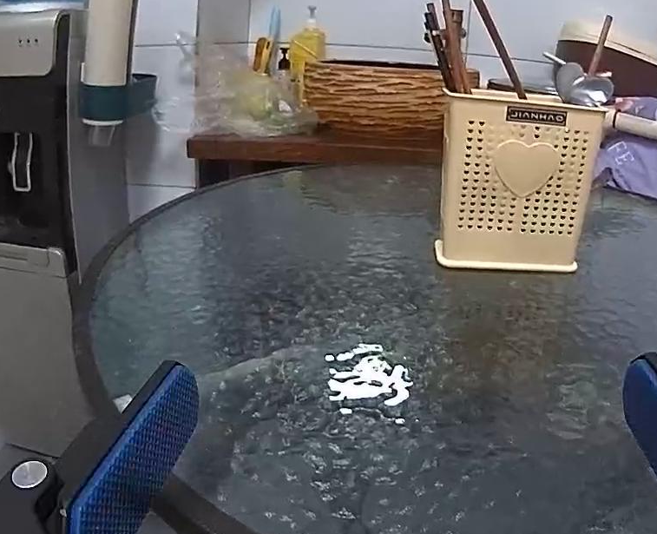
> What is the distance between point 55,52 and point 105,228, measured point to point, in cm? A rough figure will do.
40 cm or so.
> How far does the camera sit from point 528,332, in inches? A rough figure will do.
Maybe 15 in.
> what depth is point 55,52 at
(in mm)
Somewhere near 742 mm.
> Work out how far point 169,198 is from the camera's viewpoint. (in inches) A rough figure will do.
Around 44 in.
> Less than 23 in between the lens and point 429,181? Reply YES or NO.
NO
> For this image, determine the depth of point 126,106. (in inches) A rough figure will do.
Maybe 34 in.
